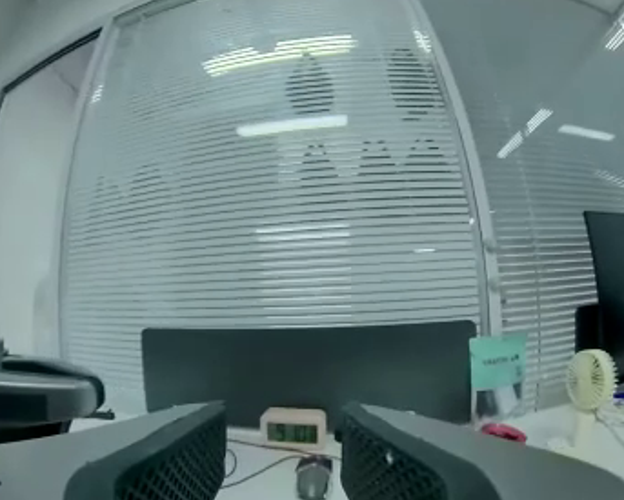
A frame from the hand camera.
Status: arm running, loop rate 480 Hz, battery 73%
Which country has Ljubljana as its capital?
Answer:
Slovenia
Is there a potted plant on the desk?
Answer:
No
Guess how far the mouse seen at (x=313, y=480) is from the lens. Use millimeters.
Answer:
345 mm.
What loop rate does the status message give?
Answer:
480 Hz
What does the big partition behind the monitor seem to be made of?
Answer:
Glass, with slatted blinds
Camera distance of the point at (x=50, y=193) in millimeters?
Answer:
894 mm.
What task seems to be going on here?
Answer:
Unclear; perhaps reaching toward items on a desk
